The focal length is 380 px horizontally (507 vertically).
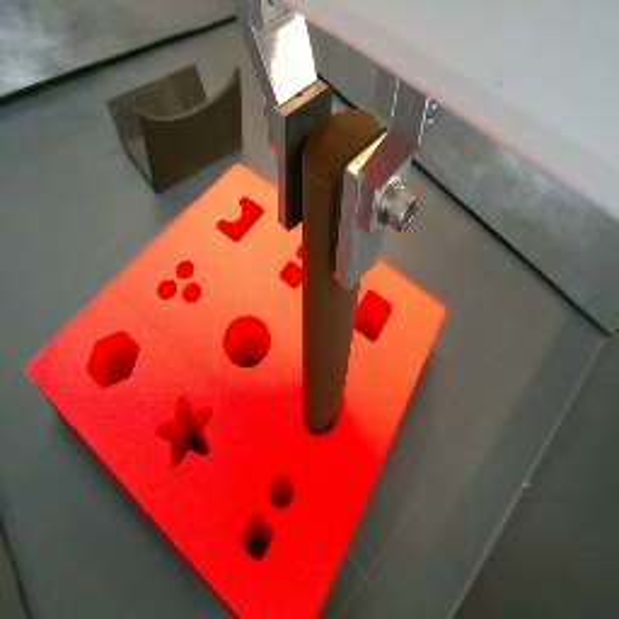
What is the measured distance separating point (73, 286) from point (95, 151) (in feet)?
0.529

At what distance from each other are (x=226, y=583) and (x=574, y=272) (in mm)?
406

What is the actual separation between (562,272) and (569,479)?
20.1 centimetres

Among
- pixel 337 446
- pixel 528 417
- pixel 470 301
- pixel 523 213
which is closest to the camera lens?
pixel 337 446

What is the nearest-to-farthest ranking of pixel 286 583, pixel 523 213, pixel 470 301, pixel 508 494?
pixel 286 583 < pixel 508 494 < pixel 470 301 < pixel 523 213

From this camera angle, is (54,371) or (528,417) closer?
(54,371)

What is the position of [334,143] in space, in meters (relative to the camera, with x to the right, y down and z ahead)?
(0.011, -0.042, 0.127)

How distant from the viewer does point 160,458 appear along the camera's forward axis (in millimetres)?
241

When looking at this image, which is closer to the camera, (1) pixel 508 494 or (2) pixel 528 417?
(1) pixel 508 494

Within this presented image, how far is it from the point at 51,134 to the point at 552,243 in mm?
591

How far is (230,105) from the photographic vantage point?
0.434 m

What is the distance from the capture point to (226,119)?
43.9cm

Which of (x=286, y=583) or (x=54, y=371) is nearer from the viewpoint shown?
(x=286, y=583)

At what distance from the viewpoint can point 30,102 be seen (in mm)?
486

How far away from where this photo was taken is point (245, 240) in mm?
334

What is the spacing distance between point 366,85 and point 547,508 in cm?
43.7

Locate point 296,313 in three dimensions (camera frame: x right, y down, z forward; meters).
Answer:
(-0.005, 0.001, 0.302)

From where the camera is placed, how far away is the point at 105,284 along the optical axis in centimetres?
36.2

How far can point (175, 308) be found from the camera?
0.966 ft

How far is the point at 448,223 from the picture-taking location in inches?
17.38

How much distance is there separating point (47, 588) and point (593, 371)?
46.4 centimetres

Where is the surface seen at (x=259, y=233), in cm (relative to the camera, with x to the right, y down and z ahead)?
(-3.8, -5.3, 33.9)

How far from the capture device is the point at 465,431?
12.62 inches
